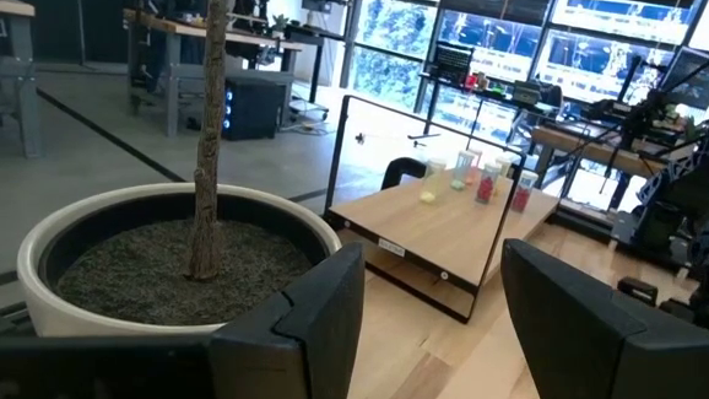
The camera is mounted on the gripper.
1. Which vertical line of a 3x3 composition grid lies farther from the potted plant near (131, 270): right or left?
right
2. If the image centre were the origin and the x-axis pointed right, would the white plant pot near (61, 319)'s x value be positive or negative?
negative
